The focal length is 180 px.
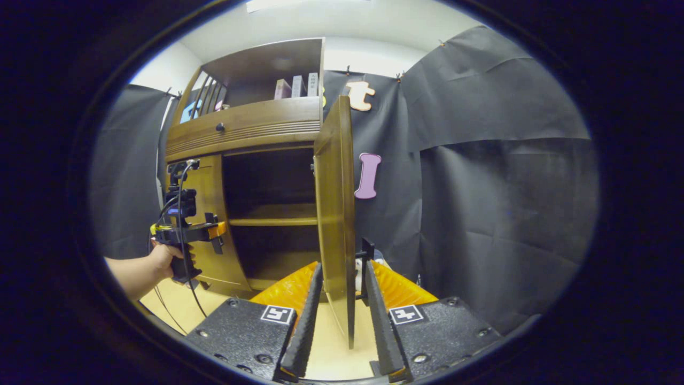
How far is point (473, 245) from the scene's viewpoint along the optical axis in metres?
0.529

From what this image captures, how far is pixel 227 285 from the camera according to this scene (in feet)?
1.402

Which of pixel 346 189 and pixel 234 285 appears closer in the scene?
pixel 346 189

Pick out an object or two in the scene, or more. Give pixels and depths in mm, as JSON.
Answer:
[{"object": "dark knob", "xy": [219, 127], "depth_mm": 343}]

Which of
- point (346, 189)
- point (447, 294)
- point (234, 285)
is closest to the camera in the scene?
point (346, 189)

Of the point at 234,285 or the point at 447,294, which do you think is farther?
the point at 447,294

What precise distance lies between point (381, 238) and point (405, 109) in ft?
3.444

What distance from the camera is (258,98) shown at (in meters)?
0.707

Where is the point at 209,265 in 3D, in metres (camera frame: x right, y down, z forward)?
(-0.464, 0.271, 0.411)

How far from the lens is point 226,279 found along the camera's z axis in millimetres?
425

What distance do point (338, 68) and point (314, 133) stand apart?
1.157 metres

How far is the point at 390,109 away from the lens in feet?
3.374

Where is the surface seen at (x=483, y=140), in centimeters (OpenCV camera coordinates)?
(54.6, -24.7, 46.3)

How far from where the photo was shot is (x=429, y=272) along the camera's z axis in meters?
0.873

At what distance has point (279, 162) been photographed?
69.3cm

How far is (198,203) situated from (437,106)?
3.603ft

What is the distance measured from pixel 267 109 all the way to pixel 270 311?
1.586ft

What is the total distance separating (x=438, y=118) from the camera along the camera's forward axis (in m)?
0.675
